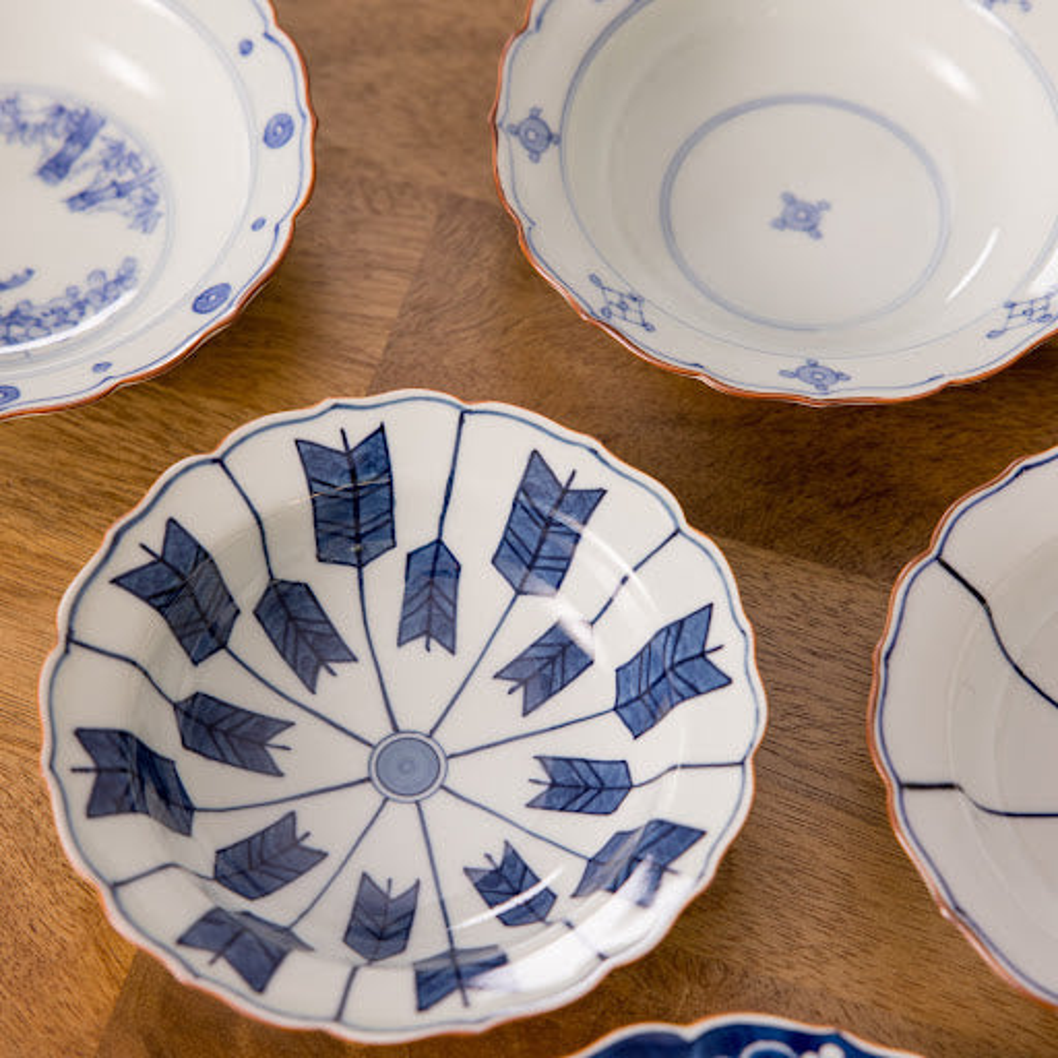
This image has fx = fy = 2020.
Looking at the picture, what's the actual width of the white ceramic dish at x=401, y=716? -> 0.160m.
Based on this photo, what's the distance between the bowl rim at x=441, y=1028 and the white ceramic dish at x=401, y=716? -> 0.083m.
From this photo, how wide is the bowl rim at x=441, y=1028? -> 0.148m.
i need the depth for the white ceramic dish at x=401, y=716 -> 0.467m.
